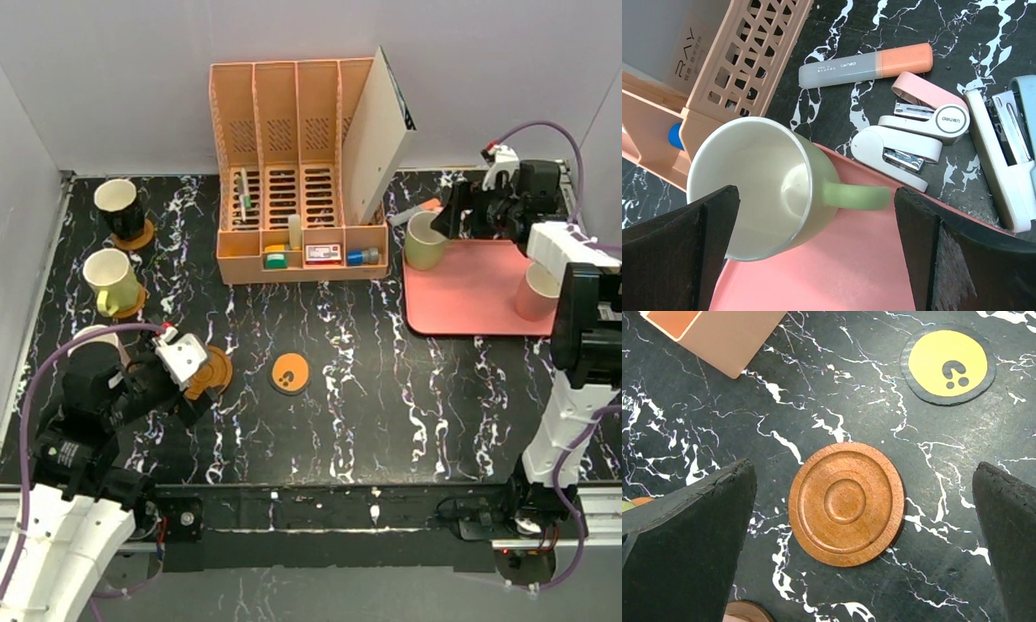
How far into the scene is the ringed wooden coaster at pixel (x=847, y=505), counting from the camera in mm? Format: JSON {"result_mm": 328}
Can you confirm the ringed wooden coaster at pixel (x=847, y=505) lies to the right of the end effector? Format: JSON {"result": false}
